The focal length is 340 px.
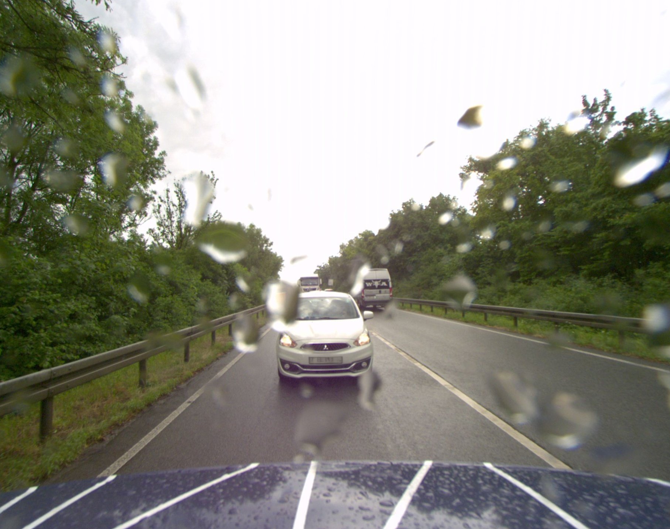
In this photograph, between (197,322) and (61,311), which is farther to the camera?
(197,322)

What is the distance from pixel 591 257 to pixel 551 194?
461 cm

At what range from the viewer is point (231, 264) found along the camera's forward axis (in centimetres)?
2259

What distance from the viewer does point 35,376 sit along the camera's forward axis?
16.9 ft

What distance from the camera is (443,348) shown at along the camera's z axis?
29.7 ft

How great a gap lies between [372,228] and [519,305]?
4058 cm

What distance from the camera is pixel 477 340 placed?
33.1ft

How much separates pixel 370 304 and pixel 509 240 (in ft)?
26.3

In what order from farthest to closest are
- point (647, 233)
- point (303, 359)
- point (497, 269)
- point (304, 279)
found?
point (304, 279) → point (497, 269) → point (647, 233) → point (303, 359)

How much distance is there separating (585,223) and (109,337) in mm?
16753

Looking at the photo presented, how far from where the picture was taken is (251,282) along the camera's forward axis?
28262 millimetres

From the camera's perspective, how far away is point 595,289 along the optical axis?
12.5 meters

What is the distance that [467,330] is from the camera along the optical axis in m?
12.7

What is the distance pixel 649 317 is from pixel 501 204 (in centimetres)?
1164

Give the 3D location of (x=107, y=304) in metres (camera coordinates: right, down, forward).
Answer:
(-6.25, 1.10, 8.80)

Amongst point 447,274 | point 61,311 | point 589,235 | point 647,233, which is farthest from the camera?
point 447,274

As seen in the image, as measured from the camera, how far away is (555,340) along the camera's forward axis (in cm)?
972

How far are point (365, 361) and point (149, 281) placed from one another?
893 centimetres

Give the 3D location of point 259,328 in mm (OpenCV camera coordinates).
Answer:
(-3258, 2711, 13875)

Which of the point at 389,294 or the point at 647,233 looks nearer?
the point at 647,233

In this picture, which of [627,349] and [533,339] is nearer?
[627,349]

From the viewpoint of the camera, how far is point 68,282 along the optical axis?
7.50 meters

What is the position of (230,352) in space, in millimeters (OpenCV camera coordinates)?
(-2794, 2341, 8644)
